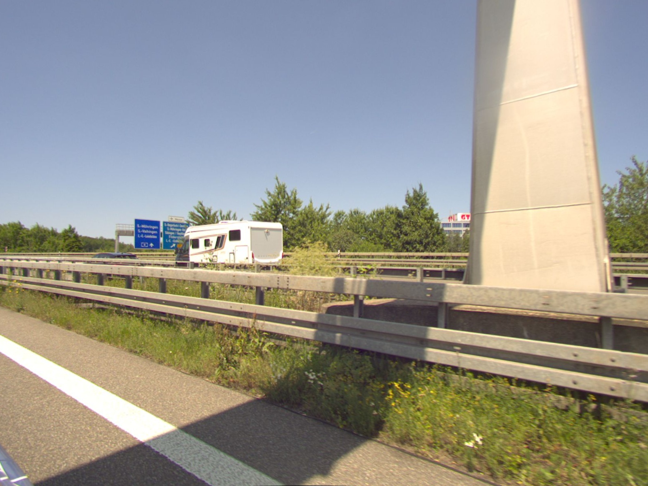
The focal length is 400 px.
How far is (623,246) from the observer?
20.4m

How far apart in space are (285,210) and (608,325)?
3319cm

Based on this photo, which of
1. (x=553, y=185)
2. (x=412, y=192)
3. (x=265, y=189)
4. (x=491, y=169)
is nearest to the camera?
(x=553, y=185)

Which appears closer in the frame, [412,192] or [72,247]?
[412,192]

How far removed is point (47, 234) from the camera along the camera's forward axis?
71.1 meters

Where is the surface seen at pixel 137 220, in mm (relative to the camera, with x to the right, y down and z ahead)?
(-30069, -3549, 63747)

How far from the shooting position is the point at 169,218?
68.3m

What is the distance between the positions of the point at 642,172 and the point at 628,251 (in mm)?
3976

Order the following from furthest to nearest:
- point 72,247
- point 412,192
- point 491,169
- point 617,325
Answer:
1. point 72,247
2. point 412,192
3. point 491,169
4. point 617,325

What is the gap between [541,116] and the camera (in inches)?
164

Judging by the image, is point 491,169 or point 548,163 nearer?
point 548,163

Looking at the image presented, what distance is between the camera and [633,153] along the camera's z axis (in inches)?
866

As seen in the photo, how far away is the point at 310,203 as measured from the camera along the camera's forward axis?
1505 inches

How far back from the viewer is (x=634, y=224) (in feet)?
68.7

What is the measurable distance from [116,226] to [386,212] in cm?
4218

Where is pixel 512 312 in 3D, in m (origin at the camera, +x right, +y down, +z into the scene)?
(1.70, 0.61, 3.74)

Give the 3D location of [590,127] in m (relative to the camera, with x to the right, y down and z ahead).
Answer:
(2.53, -1.07, 3.95)

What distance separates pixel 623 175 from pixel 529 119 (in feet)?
73.1

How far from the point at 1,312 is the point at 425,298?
1017cm

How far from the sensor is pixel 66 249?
64.2 meters

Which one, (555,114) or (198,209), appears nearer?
(555,114)

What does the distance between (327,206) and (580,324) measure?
32.9 meters

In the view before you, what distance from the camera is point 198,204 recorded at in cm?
4265
